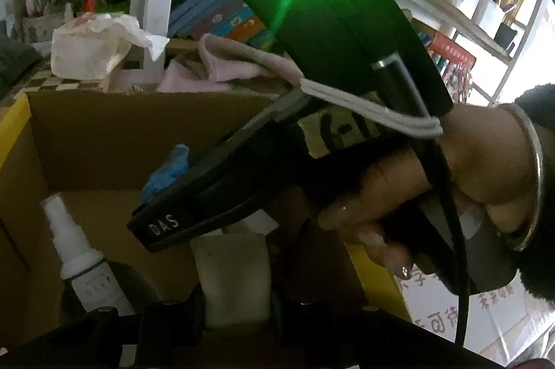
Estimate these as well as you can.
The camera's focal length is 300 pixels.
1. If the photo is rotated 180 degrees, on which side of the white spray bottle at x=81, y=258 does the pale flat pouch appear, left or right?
left
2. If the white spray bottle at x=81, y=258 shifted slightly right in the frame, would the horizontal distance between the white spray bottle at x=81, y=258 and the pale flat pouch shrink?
yes
